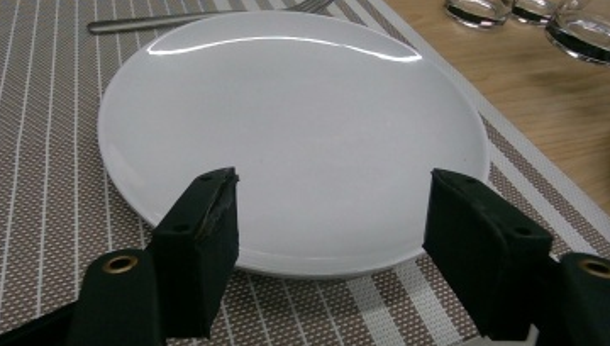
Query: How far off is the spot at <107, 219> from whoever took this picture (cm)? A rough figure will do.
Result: About 16 cm from the camera.
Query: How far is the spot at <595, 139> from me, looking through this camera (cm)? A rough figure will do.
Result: Roughly 24 cm.
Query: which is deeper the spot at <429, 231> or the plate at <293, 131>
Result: That's the plate at <293, 131>.
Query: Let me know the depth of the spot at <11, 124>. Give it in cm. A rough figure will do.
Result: The spot at <11, 124> sits about 19 cm away.
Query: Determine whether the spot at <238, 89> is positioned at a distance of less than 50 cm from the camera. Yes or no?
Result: yes
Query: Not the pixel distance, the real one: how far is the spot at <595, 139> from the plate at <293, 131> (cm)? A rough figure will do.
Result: Close to 20 cm.
